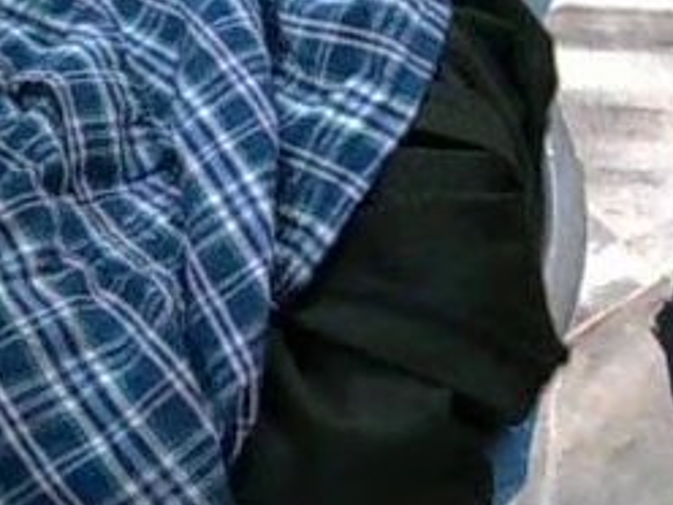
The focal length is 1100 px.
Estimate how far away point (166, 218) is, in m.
0.308
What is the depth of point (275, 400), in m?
0.276
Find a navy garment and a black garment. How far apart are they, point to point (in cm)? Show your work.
Navy garment: at (126, 93), depth ≈ 33.1 cm
Black garment: at (416, 351), depth ≈ 27.5 cm
Gap across the image ≈ 10.5 cm
Depth gap = 33.1 − 27.5 = 5.6 cm
Total distance = √(gap across the image² + depth gap²) = √(10.5² + 5.6²) = 11.9 cm
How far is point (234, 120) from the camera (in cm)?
30.6
